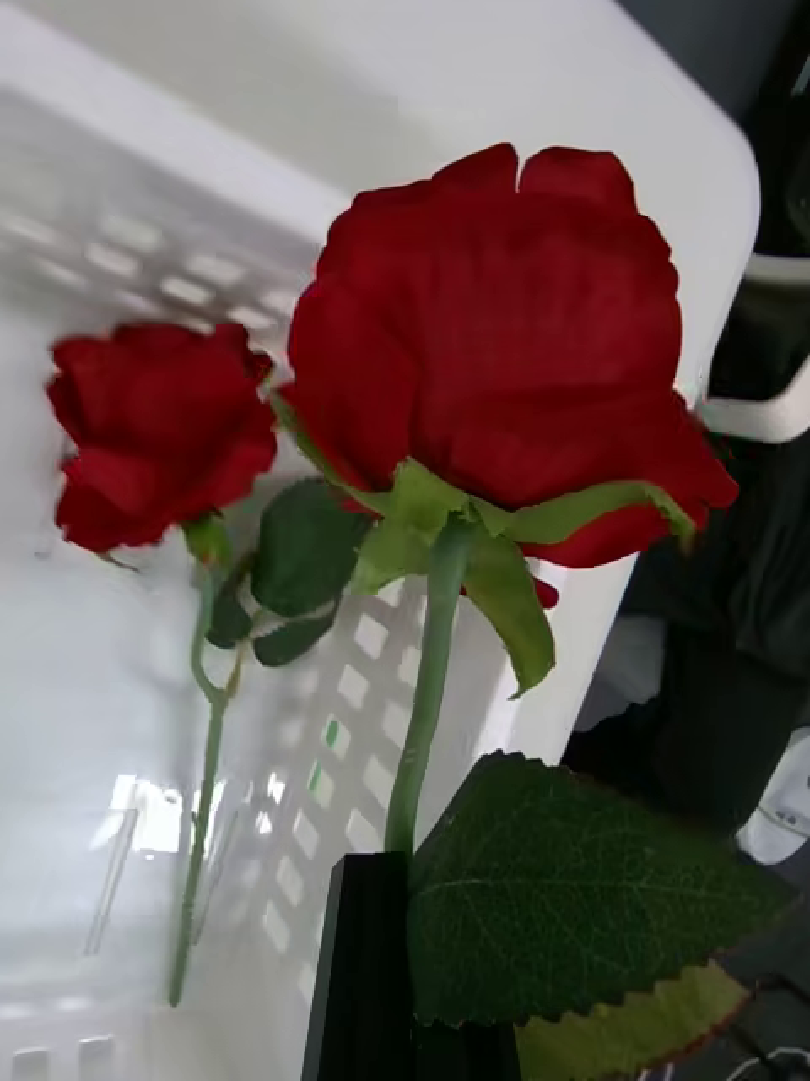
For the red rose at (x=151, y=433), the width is 61 millimeters.
